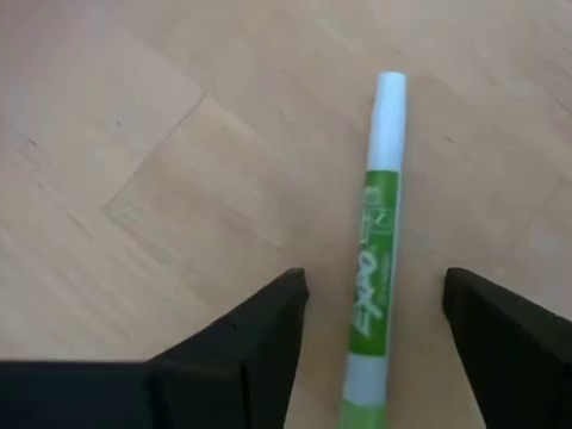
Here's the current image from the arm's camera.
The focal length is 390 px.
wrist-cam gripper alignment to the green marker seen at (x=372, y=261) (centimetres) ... left by 0, then up by 2
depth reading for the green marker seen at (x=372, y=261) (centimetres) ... 8
